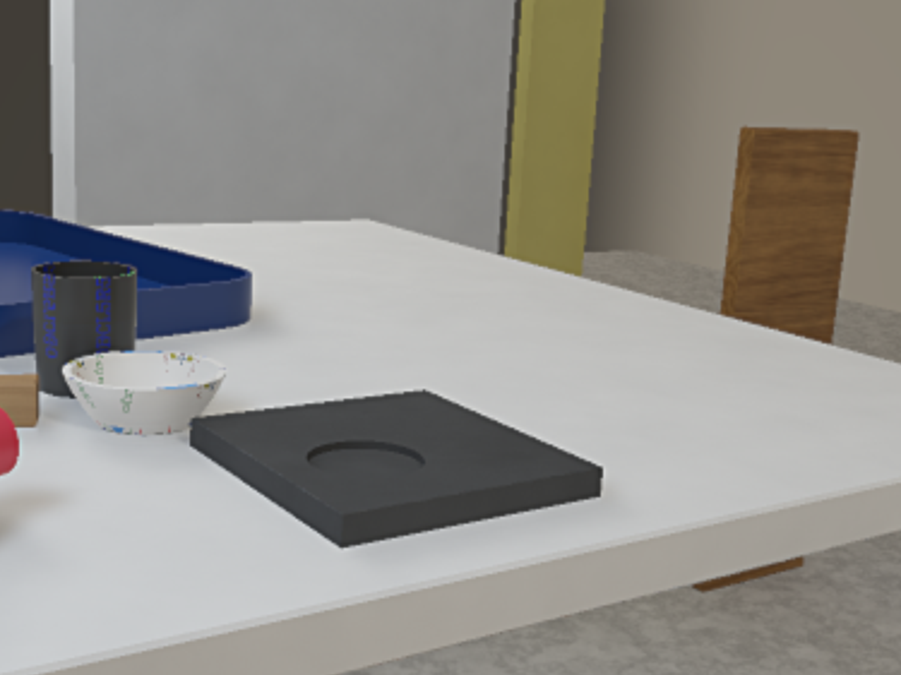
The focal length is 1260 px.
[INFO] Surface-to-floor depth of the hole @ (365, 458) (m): 0.004 m
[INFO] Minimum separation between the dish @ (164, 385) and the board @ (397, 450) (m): 0.012 m
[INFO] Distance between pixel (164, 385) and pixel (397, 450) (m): 0.157 m
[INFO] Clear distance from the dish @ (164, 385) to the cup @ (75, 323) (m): 0.009 m
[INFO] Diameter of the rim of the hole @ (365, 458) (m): 0.053 m
